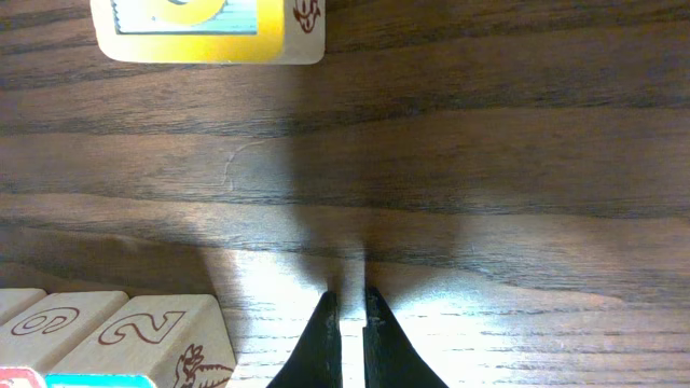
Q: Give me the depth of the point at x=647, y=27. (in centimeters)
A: Roughly 6.7 cm
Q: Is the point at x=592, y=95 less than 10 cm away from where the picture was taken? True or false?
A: True
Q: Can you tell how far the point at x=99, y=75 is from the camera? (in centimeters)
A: Roughly 8.7 cm
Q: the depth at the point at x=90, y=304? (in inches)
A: Roughly 4.1 in
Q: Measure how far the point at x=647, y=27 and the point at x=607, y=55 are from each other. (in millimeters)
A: Roughly 8 mm
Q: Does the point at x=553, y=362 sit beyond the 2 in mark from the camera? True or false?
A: True
